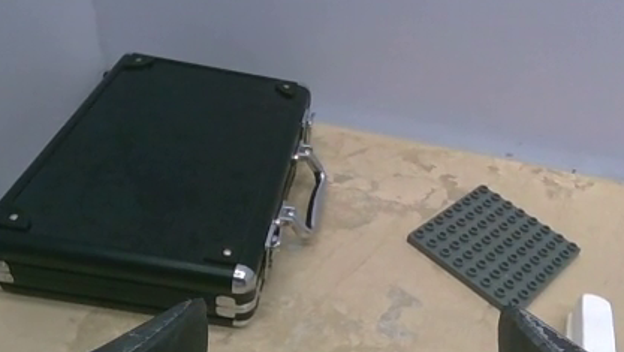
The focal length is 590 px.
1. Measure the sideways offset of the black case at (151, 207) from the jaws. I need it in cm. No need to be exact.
left: 17 centimetres
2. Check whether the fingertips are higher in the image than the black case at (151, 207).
no
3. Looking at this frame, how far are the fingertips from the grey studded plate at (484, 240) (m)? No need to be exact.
0.44 metres
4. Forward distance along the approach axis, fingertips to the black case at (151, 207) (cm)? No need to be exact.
24 centimetres
